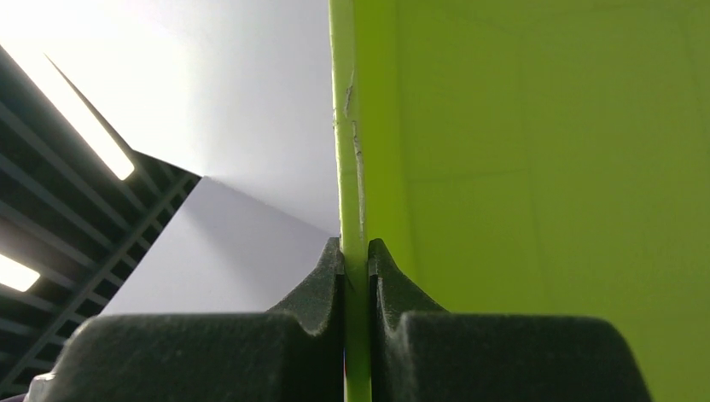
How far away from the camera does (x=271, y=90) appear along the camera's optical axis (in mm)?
791

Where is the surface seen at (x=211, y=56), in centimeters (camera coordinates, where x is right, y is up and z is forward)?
(-29.9, 30.0, 77.3)

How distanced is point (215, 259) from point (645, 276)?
1068mm

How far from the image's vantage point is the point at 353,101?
11.7 cm

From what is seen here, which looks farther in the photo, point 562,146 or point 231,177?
point 231,177

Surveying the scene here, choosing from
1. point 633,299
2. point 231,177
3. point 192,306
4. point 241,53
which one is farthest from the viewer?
point 231,177

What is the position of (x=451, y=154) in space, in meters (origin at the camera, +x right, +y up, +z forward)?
(0.050, 0.024, 0.193)

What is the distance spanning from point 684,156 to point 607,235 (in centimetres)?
5.8

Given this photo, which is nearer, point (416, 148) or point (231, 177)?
point (416, 148)

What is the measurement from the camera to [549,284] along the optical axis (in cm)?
18.6

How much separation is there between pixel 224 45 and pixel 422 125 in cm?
67.4

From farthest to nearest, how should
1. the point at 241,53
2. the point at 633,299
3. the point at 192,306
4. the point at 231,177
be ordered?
the point at 231,177 > the point at 192,306 > the point at 241,53 > the point at 633,299

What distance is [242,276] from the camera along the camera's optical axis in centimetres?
107.4

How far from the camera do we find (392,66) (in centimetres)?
19.3

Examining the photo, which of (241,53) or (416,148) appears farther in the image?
(241,53)

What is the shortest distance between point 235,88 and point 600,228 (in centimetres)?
79.4

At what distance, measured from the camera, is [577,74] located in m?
0.19

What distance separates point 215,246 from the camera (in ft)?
3.61

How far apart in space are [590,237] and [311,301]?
16.9 cm

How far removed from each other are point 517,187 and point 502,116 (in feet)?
0.12

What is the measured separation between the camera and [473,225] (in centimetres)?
18.9

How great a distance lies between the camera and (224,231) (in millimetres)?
1122

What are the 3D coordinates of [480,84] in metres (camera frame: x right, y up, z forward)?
(0.066, 0.061, 0.193)
